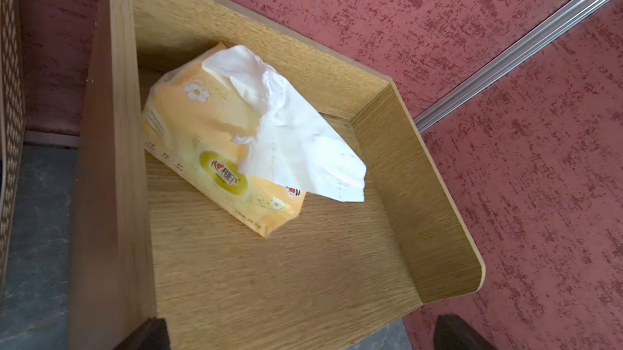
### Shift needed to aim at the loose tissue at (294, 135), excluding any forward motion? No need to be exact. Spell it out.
Left by five millimetres / up by fourteen millimetres.

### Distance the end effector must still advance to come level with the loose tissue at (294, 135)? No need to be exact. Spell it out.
One hundred forty millimetres.

